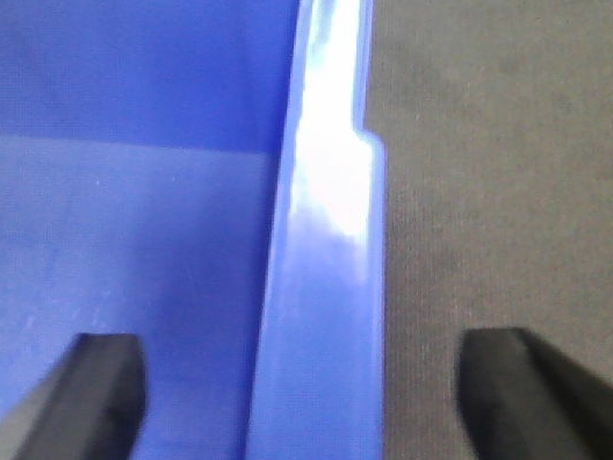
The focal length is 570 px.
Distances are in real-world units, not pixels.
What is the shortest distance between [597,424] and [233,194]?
0.248 meters

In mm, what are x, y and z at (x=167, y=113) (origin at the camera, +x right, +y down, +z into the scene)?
(-72, -61, 296)

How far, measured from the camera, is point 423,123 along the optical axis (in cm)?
35.2

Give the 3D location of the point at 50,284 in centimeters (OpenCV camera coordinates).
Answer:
(-12.9, 2.7, 29.1)

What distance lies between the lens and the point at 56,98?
0.294 m

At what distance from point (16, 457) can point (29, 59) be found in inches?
9.34

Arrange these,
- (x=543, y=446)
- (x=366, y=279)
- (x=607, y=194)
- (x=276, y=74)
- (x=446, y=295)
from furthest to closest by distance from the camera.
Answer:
(x=607, y=194), (x=446, y=295), (x=276, y=74), (x=366, y=279), (x=543, y=446)

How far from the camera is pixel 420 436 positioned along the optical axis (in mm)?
273

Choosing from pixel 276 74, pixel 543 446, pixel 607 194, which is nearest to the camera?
pixel 543 446

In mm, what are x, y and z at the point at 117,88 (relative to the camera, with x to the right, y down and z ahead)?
(-93, -70, 282)

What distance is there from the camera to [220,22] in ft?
0.781

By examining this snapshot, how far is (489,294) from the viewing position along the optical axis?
0.998ft

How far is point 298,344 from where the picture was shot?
116 millimetres

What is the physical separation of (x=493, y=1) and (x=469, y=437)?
0.361 meters

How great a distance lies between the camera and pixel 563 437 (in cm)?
8.4

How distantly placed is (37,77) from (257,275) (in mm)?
146

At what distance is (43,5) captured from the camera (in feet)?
0.770

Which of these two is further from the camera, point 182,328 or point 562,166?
point 562,166

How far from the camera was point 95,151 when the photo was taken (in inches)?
12.68

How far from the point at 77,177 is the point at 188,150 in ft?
0.206

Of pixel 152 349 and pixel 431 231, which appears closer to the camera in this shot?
pixel 152 349

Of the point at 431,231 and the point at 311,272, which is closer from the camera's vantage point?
the point at 311,272

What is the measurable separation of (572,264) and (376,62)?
0.170 meters
